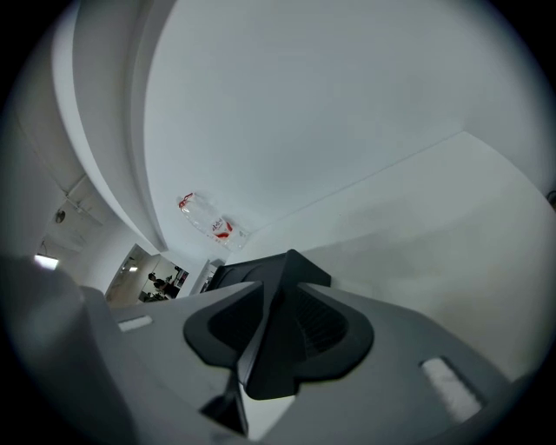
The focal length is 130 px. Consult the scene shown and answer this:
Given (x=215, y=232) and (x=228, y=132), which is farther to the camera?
(x=215, y=232)

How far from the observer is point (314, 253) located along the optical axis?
219mm

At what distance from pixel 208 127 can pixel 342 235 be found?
1.132ft

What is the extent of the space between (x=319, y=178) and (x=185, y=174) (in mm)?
414

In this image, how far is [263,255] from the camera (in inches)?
13.37

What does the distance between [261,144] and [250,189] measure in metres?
0.13

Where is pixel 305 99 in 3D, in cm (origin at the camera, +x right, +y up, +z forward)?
(4.0, 18.9, 16.2)

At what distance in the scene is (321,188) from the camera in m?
0.28

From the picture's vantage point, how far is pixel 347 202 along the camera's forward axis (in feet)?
0.75

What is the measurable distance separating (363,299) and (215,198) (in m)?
0.46

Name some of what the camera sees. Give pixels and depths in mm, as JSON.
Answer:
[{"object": "box", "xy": [292, 263], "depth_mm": 129}]

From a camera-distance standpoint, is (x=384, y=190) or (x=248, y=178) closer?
(x=384, y=190)

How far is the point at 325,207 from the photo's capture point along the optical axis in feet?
0.89

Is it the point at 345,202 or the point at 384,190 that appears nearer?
the point at 384,190

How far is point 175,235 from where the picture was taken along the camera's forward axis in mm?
943

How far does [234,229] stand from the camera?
18.79 inches

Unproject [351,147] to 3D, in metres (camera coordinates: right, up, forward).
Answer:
(0.126, 0.127, 0.198)

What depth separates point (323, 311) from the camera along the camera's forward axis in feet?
0.22
